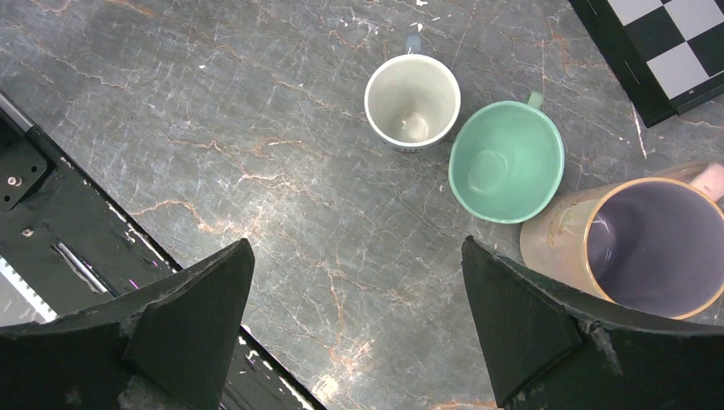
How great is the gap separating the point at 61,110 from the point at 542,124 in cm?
46.7

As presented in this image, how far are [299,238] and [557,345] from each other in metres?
0.294

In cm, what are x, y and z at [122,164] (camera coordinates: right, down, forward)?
(-24.2, -4.3, 37.3)

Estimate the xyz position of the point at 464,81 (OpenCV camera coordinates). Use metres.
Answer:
(0.100, -0.119, 0.351)

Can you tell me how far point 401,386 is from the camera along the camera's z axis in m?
0.338

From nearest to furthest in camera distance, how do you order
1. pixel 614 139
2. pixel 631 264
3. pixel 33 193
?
pixel 631 264 → pixel 614 139 → pixel 33 193

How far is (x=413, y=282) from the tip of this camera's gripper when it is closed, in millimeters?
207

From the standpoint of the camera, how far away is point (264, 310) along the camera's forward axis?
0.352 m

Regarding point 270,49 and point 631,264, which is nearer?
point 631,264

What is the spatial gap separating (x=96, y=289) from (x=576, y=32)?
52.8cm

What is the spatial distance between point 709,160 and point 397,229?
286 mm

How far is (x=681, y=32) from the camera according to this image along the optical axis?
0.302 m

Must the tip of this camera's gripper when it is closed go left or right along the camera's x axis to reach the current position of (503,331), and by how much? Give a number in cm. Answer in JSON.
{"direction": "right", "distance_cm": 4.3}

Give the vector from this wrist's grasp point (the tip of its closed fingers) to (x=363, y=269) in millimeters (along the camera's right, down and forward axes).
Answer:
(5, 43, 198)

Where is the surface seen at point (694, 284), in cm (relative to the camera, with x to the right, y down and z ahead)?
(20.6, 4.8, 22.5)

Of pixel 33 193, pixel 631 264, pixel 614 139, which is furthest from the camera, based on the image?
pixel 33 193

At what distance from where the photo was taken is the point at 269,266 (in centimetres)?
35.5

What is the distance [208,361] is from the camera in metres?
0.105

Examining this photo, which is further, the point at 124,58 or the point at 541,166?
the point at 124,58

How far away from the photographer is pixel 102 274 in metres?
0.365

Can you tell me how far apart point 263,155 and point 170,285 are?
0.917 ft

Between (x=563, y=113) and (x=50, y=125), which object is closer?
(x=563, y=113)

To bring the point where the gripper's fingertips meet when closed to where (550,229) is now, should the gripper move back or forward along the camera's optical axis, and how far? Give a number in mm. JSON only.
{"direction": "forward", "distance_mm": 121}

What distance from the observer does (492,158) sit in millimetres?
339

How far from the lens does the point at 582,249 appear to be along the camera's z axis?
0.222 meters

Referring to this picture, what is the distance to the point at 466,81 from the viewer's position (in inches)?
13.81

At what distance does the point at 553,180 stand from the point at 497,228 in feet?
0.243
